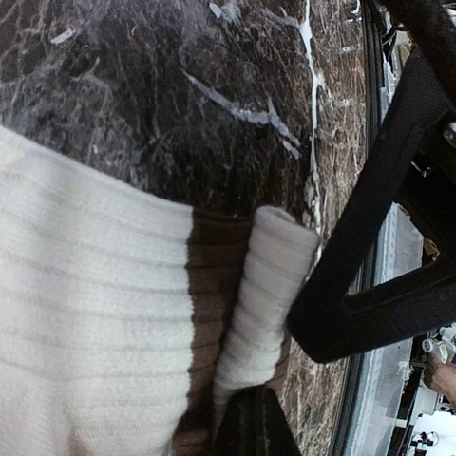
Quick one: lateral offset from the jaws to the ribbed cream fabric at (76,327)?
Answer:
4cm to the left
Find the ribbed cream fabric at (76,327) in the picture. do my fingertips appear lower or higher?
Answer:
lower
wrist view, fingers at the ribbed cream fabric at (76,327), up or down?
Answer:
up
